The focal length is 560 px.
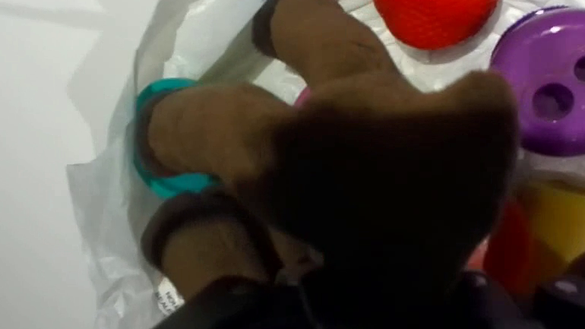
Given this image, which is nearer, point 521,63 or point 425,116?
point 425,116

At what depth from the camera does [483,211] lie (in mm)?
104

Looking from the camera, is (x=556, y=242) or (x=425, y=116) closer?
(x=425, y=116)

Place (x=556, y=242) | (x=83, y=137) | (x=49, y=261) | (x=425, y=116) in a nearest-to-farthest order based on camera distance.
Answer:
(x=425, y=116)
(x=556, y=242)
(x=83, y=137)
(x=49, y=261)

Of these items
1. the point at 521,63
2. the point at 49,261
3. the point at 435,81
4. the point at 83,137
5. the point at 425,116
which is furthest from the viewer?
the point at 49,261

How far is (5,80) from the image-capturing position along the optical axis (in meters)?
0.32

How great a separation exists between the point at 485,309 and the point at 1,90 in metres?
0.31

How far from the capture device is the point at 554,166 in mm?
217

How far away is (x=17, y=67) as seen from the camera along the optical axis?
12.46 inches

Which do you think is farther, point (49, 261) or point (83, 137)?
point (49, 261)

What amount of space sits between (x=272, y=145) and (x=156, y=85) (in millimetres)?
130

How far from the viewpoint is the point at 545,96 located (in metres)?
0.17

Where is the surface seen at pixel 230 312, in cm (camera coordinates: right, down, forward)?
(-1.3, 3.0, 11.1)

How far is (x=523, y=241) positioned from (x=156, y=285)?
173 millimetres

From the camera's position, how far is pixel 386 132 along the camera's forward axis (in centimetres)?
9.8

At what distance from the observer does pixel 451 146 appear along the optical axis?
0.10m

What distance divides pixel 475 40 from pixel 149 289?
0.630 ft

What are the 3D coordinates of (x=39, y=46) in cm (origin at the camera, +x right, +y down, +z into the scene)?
(-14.1, -6.6, 30.6)

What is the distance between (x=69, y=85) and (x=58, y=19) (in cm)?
3.6

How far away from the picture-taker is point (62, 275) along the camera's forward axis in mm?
352

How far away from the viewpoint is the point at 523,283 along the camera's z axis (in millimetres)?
209

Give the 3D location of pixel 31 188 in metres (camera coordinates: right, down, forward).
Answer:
(-0.163, 0.015, 0.340)

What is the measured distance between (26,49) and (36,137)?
51 millimetres
